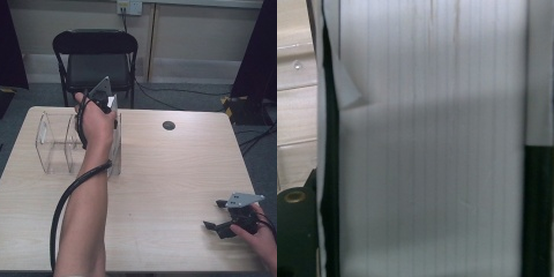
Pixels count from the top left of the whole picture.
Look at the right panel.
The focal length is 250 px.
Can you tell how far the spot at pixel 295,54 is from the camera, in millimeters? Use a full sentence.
The camera is separated from the spot at pixel 295,54 by 235 mm.
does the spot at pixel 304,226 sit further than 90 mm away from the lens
nope
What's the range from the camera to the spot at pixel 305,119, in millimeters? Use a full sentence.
The estimated depth of the spot at pixel 305,119 from the camera is 240 mm.
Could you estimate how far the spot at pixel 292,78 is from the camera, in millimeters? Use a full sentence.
Relative to the camera, the spot at pixel 292,78 sits at a depth of 236 mm.
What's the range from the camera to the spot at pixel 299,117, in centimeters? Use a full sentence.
The spot at pixel 299,117 has a depth from the camera of 23.9 cm.
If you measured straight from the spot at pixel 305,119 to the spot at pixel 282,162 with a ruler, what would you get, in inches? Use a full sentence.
The 3D distance between the spot at pixel 305,119 and the spot at pixel 282,162 comes to 2.0 in.
